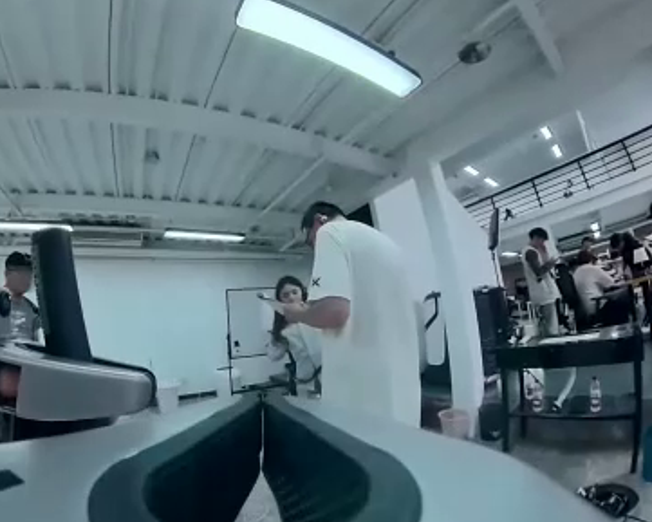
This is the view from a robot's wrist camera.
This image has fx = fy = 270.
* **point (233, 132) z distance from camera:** 193.0 centimeters.
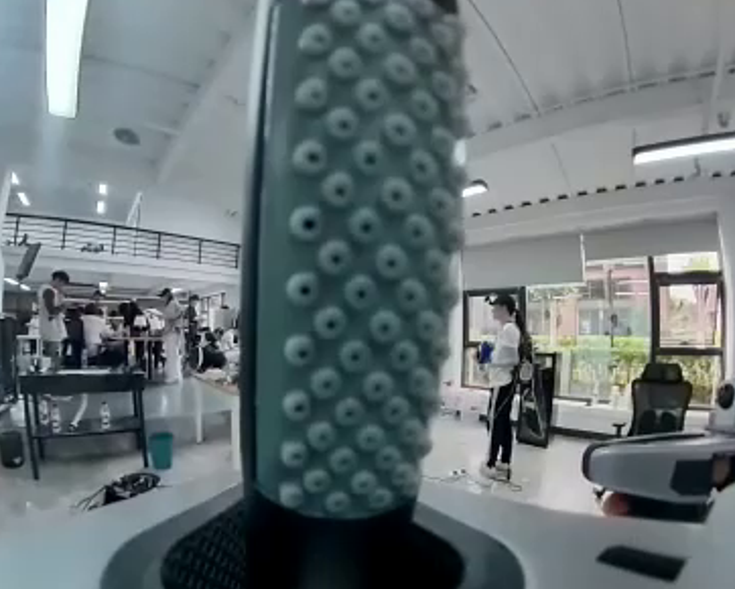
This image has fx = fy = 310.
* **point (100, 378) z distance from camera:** 172.7 centimeters.
